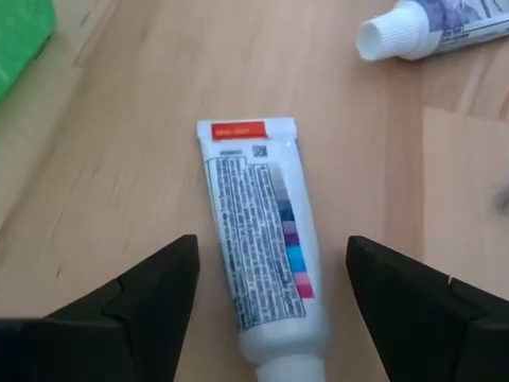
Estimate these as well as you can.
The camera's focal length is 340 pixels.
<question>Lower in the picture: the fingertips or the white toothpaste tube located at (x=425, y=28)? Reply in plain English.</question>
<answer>The fingertips are lower in the picture.</answer>
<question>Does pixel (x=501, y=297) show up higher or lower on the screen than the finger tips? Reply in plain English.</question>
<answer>Pixel (x=501, y=297) is lower in the frame.</answer>
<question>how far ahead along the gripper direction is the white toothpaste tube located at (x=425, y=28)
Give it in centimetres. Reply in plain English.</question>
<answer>The forward distance from the fingertips along the gripper's pointing direction to the white toothpaste tube located at (x=425, y=28) is 4.2 centimetres.</answer>
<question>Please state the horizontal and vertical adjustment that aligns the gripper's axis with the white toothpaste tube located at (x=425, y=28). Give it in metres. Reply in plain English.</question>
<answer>To line the gripper up with the white toothpaste tube located at (x=425, y=28) in its own frame, it should move 0.057 metres to the right and 0.070 metres up.</answer>
